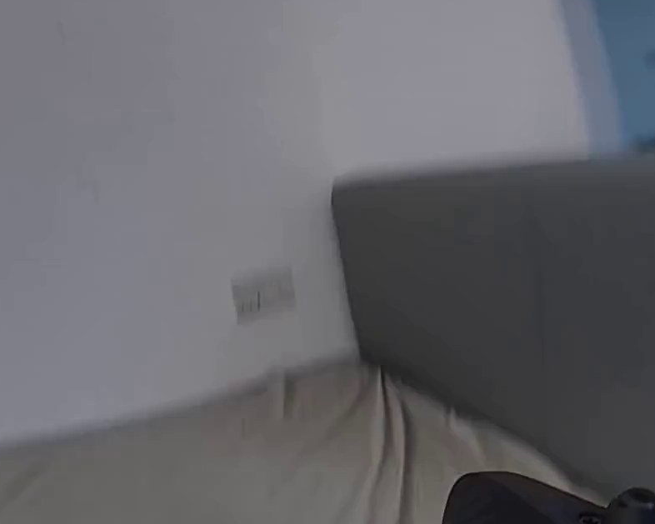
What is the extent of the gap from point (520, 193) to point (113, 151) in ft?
3.06

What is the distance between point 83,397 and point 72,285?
32.1 centimetres

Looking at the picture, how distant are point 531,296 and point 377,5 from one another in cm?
79.0

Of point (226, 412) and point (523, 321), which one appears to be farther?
point (226, 412)

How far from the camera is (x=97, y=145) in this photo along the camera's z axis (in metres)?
1.07

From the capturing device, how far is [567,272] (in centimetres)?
71.1

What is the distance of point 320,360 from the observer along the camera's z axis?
1335 mm

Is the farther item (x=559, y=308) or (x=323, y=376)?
(x=323, y=376)

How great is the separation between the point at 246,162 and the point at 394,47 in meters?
0.48

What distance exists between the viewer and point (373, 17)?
3.769ft

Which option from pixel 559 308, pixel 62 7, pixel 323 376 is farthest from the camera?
pixel 323 376

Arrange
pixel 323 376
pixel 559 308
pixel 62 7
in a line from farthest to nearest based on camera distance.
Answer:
1. pixel 323 376
2. pixel 62 7
3. pixel 559 308

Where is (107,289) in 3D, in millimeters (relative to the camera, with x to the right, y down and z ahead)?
(-562, 73, 1125)

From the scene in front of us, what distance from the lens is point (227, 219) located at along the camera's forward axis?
1202 mm

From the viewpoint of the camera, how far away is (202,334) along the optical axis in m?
1.22

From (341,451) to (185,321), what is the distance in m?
0.53

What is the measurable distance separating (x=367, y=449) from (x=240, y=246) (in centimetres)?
59.7

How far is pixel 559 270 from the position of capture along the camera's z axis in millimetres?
725

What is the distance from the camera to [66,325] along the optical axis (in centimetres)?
109.9

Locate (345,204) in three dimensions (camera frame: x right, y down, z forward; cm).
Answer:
(5.0, -15.1, 126.7)

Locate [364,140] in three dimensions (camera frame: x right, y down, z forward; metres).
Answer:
(0.107, -0.317, 1.246)

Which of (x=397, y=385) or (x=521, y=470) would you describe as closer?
(x=521, y=470)

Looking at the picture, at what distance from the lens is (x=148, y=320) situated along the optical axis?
1.17m
